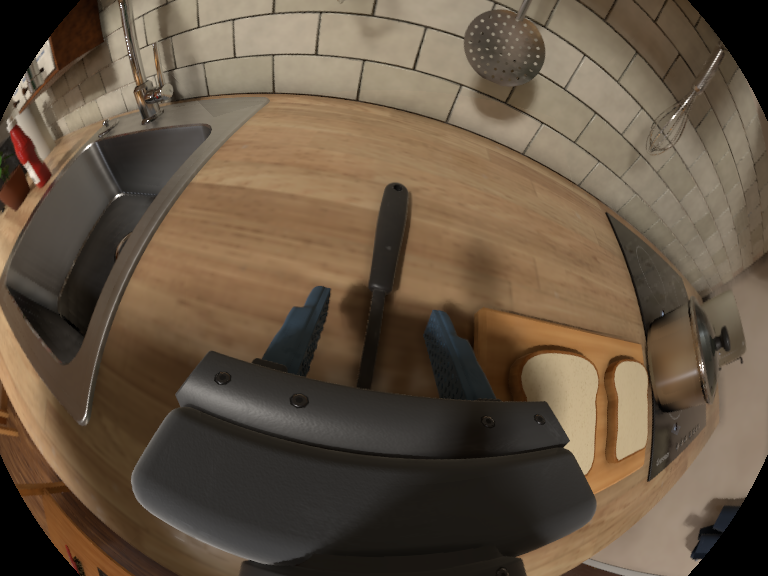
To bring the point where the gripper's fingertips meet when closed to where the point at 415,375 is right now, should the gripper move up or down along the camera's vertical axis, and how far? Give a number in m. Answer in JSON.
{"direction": "down", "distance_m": 0.047}

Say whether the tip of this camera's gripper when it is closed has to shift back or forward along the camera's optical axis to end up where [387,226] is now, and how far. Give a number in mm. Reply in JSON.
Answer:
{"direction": "forward", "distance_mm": 49}

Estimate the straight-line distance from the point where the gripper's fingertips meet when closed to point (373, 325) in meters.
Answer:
0.014

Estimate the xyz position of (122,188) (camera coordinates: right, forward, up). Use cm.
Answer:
(-66.0, 35.1, 25.1)

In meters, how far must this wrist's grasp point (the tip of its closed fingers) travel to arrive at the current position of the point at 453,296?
0.080

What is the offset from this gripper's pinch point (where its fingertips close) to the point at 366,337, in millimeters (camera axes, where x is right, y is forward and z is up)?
(-8, 6, -16)

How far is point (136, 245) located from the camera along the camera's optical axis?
0.525ft

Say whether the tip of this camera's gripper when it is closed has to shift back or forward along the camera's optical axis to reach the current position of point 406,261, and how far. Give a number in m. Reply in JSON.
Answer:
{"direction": "forward", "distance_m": 0.058}

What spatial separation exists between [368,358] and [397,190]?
0.166 metres

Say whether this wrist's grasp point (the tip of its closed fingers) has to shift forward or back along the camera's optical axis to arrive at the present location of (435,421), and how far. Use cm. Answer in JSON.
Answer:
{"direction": "back", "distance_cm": 9.5}

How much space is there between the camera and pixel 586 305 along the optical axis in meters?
0.237

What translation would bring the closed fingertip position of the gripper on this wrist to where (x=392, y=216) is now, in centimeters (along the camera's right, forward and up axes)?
(1.0, 5.5, 7.6)

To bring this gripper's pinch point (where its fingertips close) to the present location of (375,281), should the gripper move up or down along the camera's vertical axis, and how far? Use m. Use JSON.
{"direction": "up", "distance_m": 0.020}

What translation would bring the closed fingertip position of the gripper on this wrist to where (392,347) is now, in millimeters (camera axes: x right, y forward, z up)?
(9, 24, -27)

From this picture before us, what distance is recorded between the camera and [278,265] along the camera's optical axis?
186mm

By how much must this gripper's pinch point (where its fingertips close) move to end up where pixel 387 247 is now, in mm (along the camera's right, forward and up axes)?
(5, 40, 46)

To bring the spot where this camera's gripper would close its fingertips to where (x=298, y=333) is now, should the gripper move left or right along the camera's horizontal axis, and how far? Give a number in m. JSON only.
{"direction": "left", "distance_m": 0.032}

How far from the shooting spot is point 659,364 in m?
0.195
